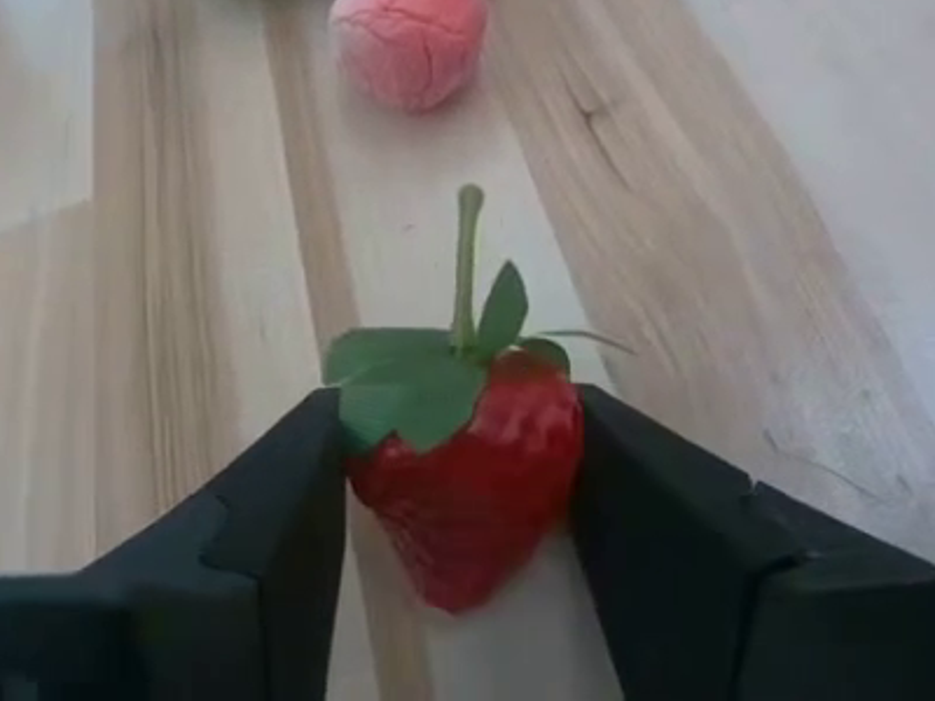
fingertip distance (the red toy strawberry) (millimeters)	17
